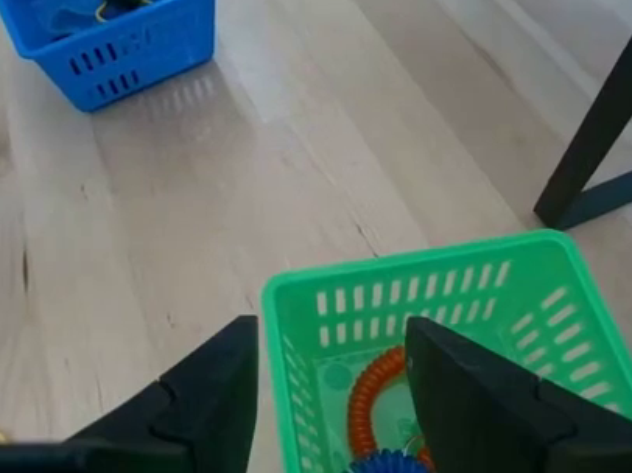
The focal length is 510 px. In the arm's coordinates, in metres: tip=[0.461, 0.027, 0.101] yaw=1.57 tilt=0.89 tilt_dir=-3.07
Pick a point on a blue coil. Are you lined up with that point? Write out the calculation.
Blue coil: pixel (388, 469)
Going straight down, the gripper lands at: (341, 434)
Gap right in the image ≈ 0.015 m
Gap up in the image ≈ -0.016 m
Image right, in the arm's axes = (cos(yaw), sin(yaw)) = (cos(1.57), sin(1.57)) = (0.001, 1.000)
Image up, in the arm's axes = (-sin(yaw), cos(yaw)) = (-1.000, 0.001)
Move = gap right · image right + gap up · image up = 0.015 · (0.001, 1.000) + (-0.016) · (-1.000, 0.001) = (0.016, 0.015) m
Target = tip + move = (0.461, 0.027) + (0.016, 0.015) = (0.477, 0.042) m
Length of the move = √(0.016² + 0.015²) = 0.022 m
Lined up (within 0.02 m)? 0.022 ≥ 0.02, so no
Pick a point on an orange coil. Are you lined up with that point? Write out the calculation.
Orange coil: pixel (379, 388)
Going straight down, the gripper lands at: (341, 434)
Gap right in the image ≈ 0.016 m
Gap up in the image ≈ 0.017 m
Image right, in the arm's axes = (cos(yaw), sin(yaw)) = (cos(1.57), sin(1.57)) = (0.001, 1.000)
Image up, in the arm's axes = (-sin(yaw), cos(yaw)) = (-1.000, 0.001)
Move = gap right · image right + gap up · image up = 0.016 · (0.001, 1.000) + 0.017 · (-1.000, 0.001) = (-0.017, 0.016) m
Target = tip + move = (0.461, 0.027) + (-0.017, 0.016) = (0.444, 0.043) m
Length of the move = √((-0.017)² + 0.016²) = 0.023 m
Lined up (within 0.02 m)? 0.023 ≥ 0.02, so no
